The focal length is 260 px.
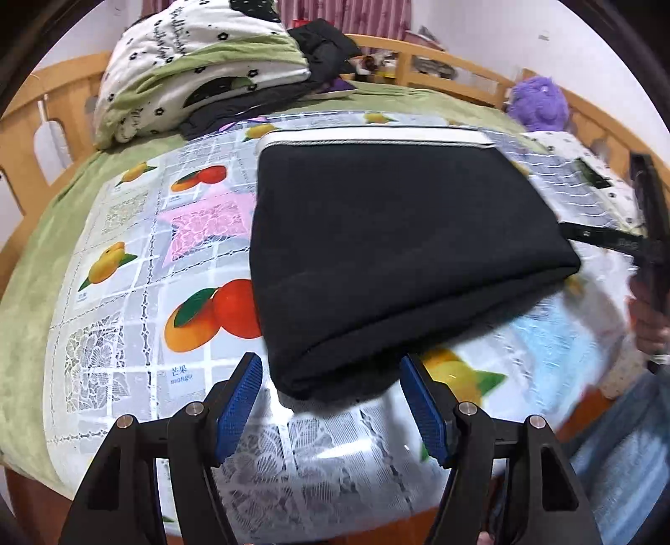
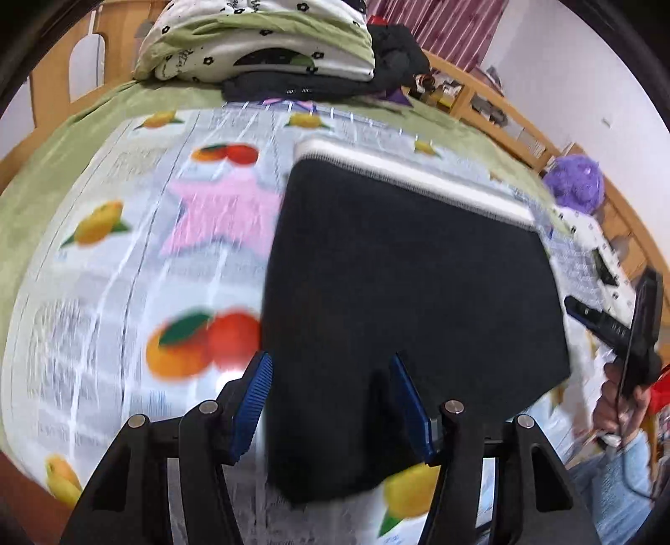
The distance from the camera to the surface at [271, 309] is sixteen centimetres.
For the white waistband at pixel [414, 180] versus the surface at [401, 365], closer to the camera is the surface at [401, 365].
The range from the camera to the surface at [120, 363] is eleven centimetres.
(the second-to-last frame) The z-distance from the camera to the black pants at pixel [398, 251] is sixteen centimetres.
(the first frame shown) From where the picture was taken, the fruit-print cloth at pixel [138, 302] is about seventeen centimetres away.
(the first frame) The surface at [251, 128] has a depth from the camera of thirty-nine centimetres.
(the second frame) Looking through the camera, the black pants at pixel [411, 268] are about eighteen centimetres away.
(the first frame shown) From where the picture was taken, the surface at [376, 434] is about thirteen centimetres away.
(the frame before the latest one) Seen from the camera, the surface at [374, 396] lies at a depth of fourteen centimetres.
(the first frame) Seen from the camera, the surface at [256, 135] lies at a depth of thirty-eight centimetres.
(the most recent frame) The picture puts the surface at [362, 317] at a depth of sixteen centimetres.
